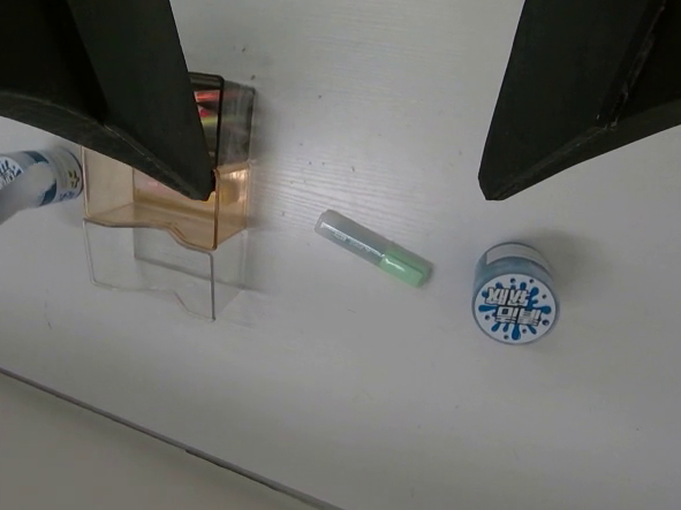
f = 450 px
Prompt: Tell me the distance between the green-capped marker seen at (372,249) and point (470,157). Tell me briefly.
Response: The Euclidean distance from the green-capped marker seen at (372,249) to point (470,157) measures 4.8 inches.

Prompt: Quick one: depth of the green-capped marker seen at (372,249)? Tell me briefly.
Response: The z-distance from the camera to the green-capped marker seen at (372,249) is 16.9 inches.

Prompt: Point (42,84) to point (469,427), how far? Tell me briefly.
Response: As the crow flies, point (42,84) to point (469,427) is 19.3 inches.

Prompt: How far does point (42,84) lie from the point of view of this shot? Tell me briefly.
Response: Relative to the camera, point (42,84) sits at a depth of 2.4 inches.

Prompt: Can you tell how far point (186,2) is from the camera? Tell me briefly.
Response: The range from the camera to point (186,2) is 16.6 inches.

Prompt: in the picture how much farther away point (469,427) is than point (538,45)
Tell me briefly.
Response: Depth-wise, point (469,427) exceeds point (538,45) by 14.3 inches.

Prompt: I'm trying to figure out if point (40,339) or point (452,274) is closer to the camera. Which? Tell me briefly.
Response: Between point (40,339) and point (452,274), the one more in the foreground is point (452,274).

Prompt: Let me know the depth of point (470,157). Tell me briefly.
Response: Point (470,157) is at a depth of 15.2 inches.

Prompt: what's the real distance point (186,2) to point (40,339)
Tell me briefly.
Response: The distance separating point (186,2) and point (40,339) is roughly 20.6 inches.

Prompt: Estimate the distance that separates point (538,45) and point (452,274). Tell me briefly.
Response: Taking depth into account, point (538,45) and point (452,274) are 12.9 inches apart.

